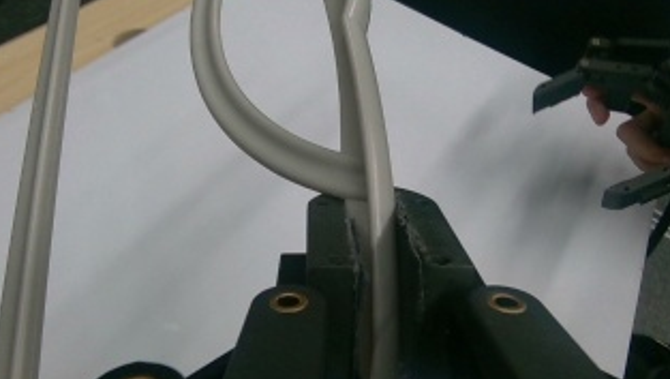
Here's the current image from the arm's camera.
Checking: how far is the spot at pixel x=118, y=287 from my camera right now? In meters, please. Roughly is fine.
Roughly 0.31 meters
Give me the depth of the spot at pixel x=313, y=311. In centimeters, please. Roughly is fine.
Roughly 7 centimeters
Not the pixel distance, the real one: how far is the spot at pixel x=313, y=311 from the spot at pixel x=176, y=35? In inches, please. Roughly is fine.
Roughly 18 inches
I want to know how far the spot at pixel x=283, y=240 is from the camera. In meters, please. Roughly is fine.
Roughly 0.35 meters
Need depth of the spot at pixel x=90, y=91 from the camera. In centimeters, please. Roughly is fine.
Roughly 40 centimeters
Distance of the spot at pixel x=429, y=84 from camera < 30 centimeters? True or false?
False
